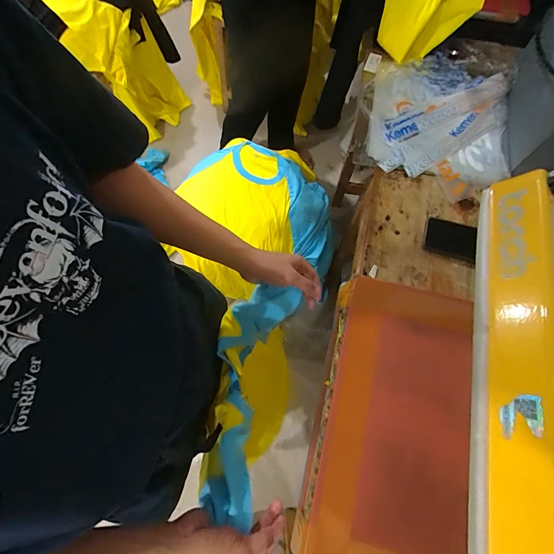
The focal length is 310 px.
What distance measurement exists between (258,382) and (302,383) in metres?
0.385

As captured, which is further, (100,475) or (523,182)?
(100,475)

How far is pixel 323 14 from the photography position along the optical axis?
1.340 meters

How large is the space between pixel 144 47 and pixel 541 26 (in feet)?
5.094

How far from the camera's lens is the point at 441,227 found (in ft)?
2.083

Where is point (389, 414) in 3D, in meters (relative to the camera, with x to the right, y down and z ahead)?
(0.144, 0.177, 0.401)

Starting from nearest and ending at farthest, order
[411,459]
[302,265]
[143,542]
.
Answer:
[143,542] < [411,459] < [302,265]

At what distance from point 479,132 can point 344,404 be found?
67.9 centimetres

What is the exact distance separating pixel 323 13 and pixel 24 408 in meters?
1.710

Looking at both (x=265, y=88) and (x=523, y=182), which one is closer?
(x=523, y=182)

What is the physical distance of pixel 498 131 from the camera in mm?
716

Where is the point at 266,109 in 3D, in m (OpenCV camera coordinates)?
(-0.053, -0.881, 1.642)

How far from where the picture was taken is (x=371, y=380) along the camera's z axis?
1.373 ft

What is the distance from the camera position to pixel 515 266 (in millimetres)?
206

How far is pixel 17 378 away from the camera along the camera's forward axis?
0.591 feet

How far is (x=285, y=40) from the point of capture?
3.868ft

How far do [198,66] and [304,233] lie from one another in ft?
4.423

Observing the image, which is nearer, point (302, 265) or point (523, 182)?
point (523, 182)

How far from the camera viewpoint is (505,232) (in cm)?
22.0

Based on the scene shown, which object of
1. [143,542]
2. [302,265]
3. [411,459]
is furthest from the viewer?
[302,265]

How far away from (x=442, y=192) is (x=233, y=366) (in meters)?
0.563

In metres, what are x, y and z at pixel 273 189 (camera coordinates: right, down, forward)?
(-0.010, -0.254, 0.908)

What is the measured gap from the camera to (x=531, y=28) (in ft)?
2.348
